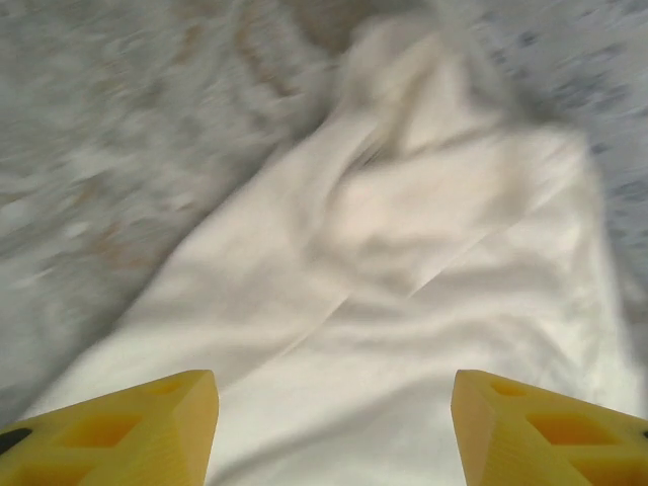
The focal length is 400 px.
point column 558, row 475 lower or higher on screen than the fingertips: Lower.
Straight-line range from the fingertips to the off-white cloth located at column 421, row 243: 19.7 centimetres.
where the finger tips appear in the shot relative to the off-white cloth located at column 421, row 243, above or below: Below.
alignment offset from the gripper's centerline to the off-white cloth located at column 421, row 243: Right: 6.1 centimetres; down: 4.7 centimetres.
